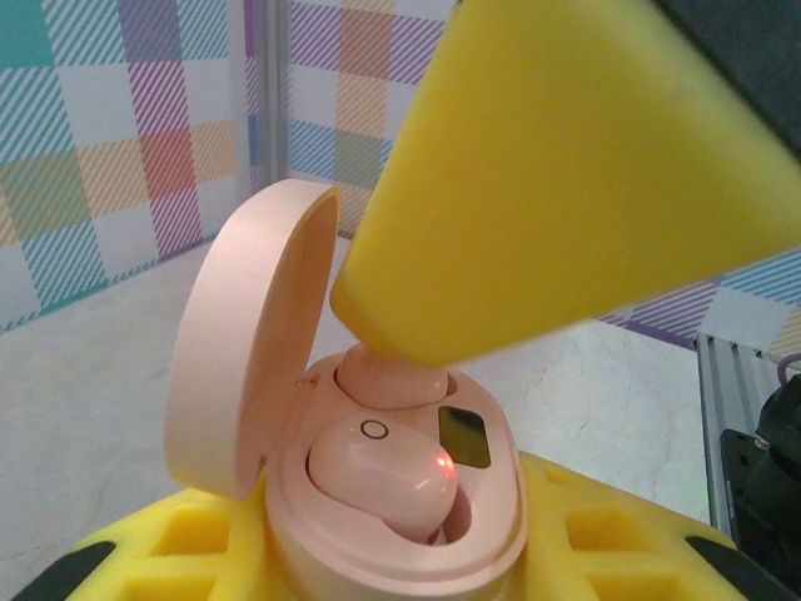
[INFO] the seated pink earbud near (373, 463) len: 0.020 metres.
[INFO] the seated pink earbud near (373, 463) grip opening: 0.013 metres.
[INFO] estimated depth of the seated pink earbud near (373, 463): 0.063 metres.
